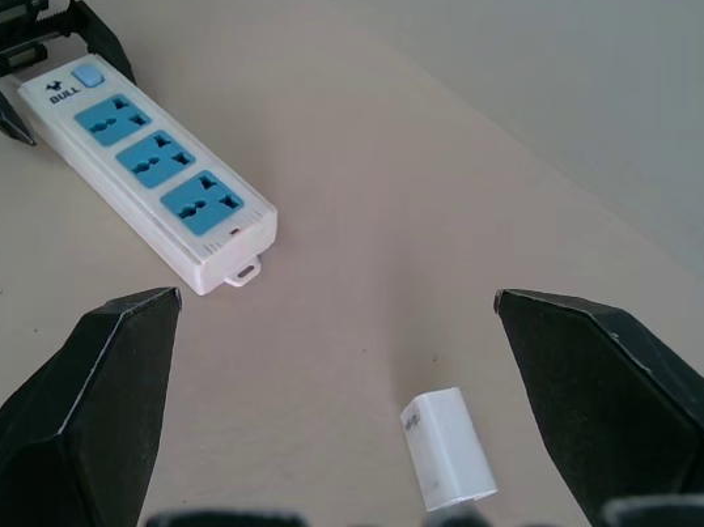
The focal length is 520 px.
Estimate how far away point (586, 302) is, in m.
0.082
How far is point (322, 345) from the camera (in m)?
0.260
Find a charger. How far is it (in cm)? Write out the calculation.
Position in the image: (448, 447)
Edges: (429, 393), (462, 503)
Span in the image = √((462 − 429)² + (503 − 393)²) = 115 px
Physical span ≈ 4.3 cm
Distance = focal length × physical span ÷ span in the image = 520 × 4.3 ÷ 115 = 19.4 cm
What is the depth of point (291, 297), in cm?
27.3
